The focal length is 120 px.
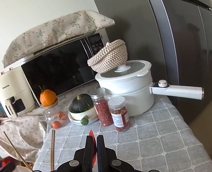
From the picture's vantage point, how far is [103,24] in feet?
1.874

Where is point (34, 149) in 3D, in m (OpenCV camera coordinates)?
(-0.444, 0.383, 0.593)

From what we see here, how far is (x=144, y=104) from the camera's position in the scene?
453mm

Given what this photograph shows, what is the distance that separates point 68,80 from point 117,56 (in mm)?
313

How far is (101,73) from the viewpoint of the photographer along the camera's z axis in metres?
0.517

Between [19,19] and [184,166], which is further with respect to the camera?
[19,19]

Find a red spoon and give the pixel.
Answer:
(94, 148)

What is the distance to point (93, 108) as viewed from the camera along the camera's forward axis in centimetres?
48.5

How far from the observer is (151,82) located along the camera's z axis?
1.494 ft

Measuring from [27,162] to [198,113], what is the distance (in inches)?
48.60

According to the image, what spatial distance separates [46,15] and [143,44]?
2.342ft

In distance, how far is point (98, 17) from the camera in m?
0.560

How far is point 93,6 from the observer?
85.6 cm

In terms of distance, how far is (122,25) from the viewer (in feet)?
2.300

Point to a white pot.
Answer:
(126,89)

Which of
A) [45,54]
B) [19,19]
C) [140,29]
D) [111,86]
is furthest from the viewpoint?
[19,19]

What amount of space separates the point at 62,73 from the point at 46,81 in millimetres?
97

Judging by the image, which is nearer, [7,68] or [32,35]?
[32,35]

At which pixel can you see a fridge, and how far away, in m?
(174, 37), 0.430 m

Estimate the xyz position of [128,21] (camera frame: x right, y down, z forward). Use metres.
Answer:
(0.131, -0.377, 0.628)
